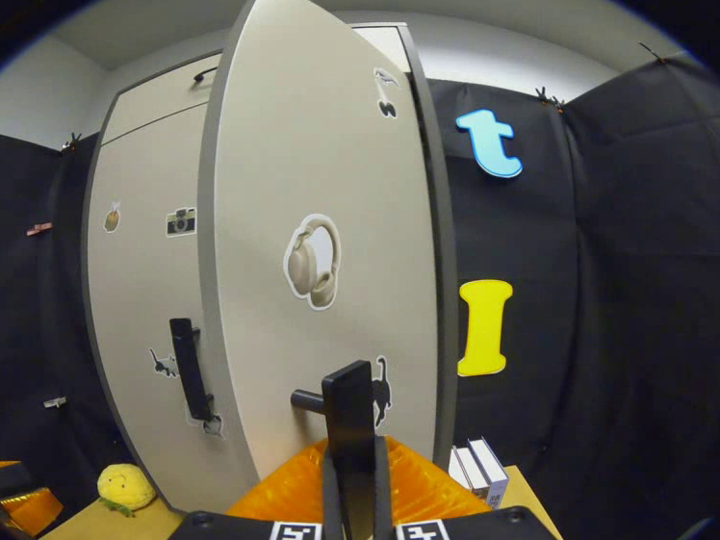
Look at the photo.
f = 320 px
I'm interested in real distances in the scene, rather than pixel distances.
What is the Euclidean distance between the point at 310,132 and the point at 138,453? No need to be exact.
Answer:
Roughly 616 mm.
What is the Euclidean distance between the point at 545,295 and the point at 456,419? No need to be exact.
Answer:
Roughly 517 mm.
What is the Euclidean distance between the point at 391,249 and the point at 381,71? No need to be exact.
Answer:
Roughly 216 mm.
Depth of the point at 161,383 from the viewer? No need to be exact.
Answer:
Roughly 333 mm.
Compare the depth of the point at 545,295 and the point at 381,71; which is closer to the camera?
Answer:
The point at 381,71.
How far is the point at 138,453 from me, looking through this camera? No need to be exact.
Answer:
Roughly 345 mm.
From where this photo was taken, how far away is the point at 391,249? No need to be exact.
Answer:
Roughly 235 mm.
